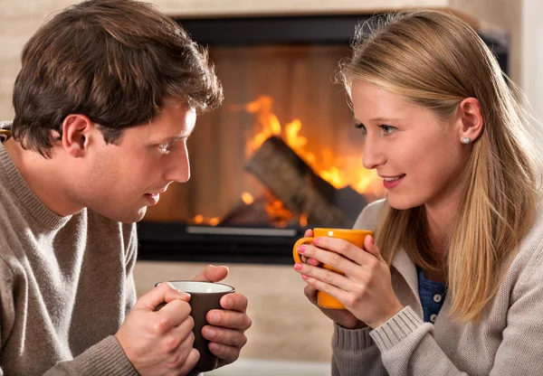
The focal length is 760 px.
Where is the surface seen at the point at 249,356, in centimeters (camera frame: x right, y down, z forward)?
(-8, 64, 289)

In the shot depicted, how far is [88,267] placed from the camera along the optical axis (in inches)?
58.6

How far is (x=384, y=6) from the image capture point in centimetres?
270

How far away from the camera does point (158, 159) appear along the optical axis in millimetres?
1313

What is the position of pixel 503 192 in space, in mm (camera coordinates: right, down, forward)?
(425, 9, 1394)

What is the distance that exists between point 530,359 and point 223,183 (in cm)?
192

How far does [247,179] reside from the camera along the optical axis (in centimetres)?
300

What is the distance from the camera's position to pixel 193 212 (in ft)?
10.0

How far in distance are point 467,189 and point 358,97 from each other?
0.88 feet

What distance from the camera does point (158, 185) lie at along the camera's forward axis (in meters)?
1.34

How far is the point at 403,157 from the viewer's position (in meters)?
1.37

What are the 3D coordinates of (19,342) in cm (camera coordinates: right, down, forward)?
(-41, 25, 123)

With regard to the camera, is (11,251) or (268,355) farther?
(268,355)

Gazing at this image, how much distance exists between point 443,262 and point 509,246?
170mm

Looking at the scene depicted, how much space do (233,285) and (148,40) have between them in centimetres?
170

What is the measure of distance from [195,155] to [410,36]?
1.75m

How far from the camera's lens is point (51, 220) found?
1326 mm

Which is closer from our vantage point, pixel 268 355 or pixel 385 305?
pixel 385 305

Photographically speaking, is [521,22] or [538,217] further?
[521,22]

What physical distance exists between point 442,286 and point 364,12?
1.52 meters

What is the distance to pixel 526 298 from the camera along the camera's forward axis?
126cm
